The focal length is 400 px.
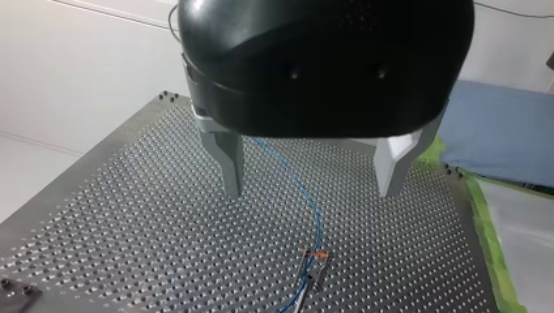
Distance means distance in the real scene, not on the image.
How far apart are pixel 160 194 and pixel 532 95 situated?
131.9cm

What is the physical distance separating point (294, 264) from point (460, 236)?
372mm

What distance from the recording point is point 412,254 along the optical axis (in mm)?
723

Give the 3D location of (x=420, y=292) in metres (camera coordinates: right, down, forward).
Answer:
(0.225, 0.202, 0.647)

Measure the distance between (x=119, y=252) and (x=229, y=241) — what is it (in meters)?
0.167

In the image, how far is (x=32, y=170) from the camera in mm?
1722

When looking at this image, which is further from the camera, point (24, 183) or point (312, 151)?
point (24, 183)

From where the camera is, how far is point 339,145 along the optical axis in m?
1.022

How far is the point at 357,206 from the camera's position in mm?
813

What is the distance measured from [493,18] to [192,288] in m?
1.300

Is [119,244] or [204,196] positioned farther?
[204,196]

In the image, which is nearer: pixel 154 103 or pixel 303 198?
pixel 303 198

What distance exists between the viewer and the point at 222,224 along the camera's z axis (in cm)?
68.7

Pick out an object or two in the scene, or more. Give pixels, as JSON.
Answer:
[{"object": "clip post", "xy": [316, 256]}]

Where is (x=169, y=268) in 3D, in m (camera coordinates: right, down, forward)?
(-0.166, 0.147, 0.588)

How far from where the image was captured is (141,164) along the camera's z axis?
782 millimetres

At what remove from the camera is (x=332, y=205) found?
0.800m

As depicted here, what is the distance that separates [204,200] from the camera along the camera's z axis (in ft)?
2.404
